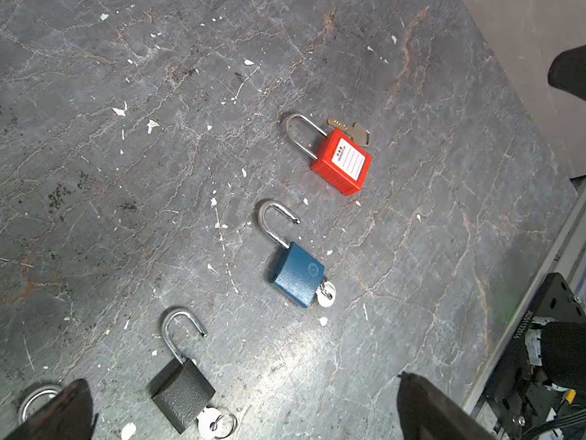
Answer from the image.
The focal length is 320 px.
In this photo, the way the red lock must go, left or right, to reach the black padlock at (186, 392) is left.
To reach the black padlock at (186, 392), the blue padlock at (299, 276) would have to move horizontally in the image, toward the left.
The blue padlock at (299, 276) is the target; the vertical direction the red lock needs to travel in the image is down.
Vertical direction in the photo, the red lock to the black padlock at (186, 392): down.
